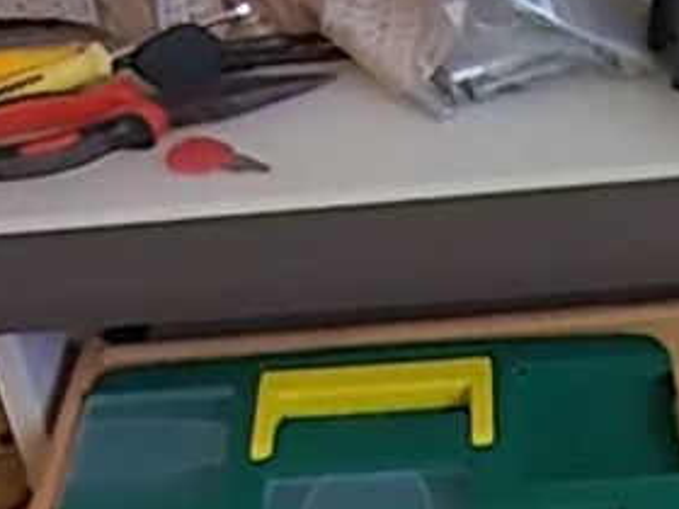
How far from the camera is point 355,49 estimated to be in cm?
60.0

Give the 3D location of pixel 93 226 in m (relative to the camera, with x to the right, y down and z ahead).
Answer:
(-0.091, -0.010, 0.548)

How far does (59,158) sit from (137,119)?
0.034m

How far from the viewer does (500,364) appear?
627 mm

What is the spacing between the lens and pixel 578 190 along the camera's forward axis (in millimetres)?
526

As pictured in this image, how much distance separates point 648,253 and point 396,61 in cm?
12.4

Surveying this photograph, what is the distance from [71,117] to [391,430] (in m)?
0.181

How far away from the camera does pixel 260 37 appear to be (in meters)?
0.640

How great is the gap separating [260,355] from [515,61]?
174 mm

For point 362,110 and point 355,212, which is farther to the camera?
point 362,110

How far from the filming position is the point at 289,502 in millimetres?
574

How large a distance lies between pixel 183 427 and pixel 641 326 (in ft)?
0.657

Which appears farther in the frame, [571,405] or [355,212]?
[571,405]

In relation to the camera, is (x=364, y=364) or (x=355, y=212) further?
(x=364, y=364)

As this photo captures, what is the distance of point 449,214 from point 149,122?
0.128m

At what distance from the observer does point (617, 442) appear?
1.893 feet

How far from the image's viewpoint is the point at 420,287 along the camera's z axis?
1.855ft

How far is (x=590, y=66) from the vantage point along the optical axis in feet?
1.873

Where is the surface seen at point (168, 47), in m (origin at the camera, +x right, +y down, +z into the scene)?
(-0.071, -0.086, 0.613)

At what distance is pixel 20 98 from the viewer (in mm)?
597

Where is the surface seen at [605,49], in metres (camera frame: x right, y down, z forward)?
(0.103, -0.079, 0.564)
